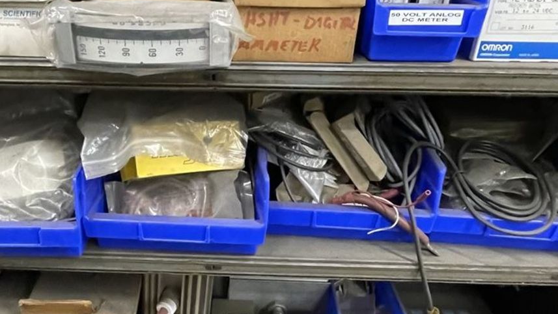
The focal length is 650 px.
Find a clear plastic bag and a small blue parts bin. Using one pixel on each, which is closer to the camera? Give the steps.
Clear plastic bag: at (144, 33), depth ≈ 55.7 cm
Small blue parts bin: at (179, 227), depth ≈ 66.5 cm
Depths: 55.7 < 66.5
Answer: clear plastic bag
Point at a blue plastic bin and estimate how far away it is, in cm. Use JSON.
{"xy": [545, 239], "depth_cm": 70.2}
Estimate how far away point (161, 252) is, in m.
0.71
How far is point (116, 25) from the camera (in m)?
0.56
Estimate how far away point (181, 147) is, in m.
0.66
